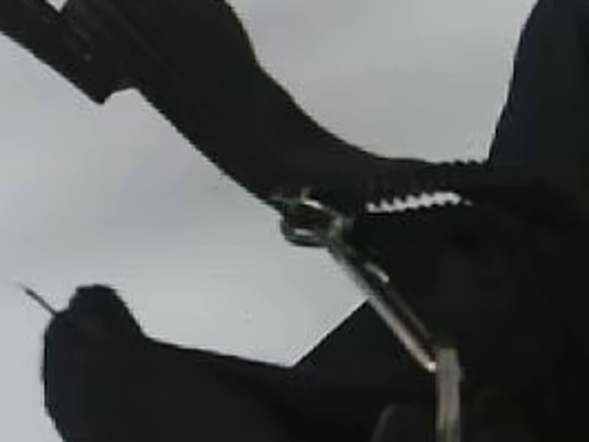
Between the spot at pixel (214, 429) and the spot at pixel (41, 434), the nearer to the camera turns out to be the spot at pixel (214, 429).
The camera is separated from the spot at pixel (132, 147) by 369 mm.
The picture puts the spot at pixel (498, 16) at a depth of 378 mm.
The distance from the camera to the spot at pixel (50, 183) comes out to 367 mm.
